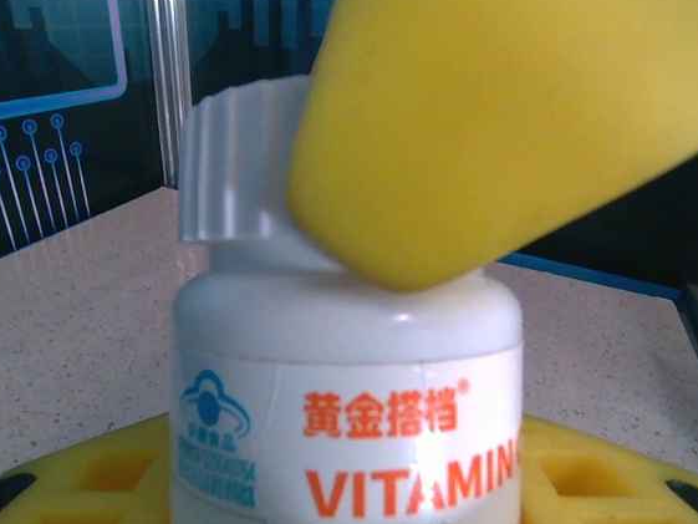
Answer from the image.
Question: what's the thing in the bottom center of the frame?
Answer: a white vitamin bottle

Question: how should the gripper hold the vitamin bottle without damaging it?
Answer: Grip it gently around the body below the cap, with just enough force to stop it slipping.

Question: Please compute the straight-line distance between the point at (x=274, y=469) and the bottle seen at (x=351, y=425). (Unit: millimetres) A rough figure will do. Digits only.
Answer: 9

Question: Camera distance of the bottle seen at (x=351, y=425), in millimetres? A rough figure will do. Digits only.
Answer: 47

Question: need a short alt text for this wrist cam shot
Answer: A white bottle with orange lettering sits close to the camera, with a yellow object partly covering its cap.

